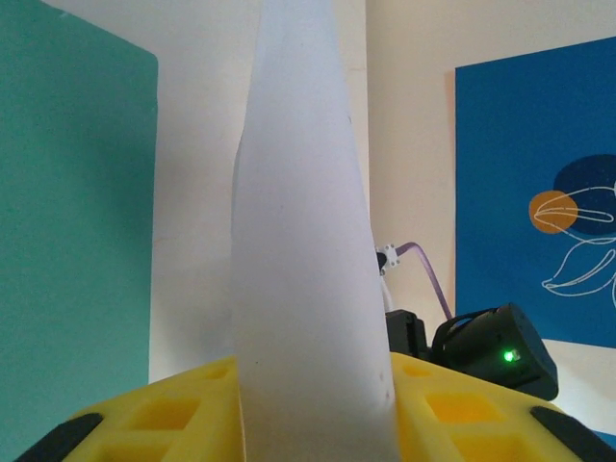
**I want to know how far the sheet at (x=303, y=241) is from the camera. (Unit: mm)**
66 mm

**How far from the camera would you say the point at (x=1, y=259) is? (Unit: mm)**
198 mm

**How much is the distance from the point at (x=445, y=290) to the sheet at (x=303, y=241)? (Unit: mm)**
610 mm

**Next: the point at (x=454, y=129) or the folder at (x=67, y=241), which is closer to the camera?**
the folder at (x=67, y=241)

